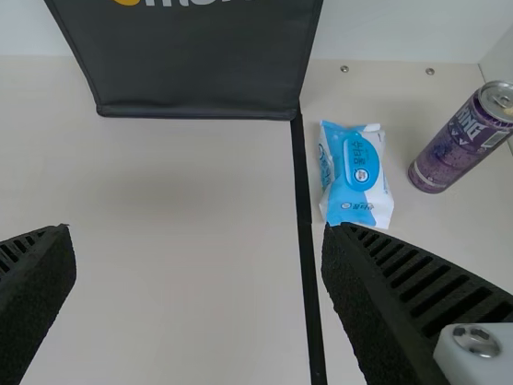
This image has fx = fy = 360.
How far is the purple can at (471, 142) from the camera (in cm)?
41.8
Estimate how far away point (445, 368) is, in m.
0.061
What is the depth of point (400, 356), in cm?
6.7
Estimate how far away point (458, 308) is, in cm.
7.3
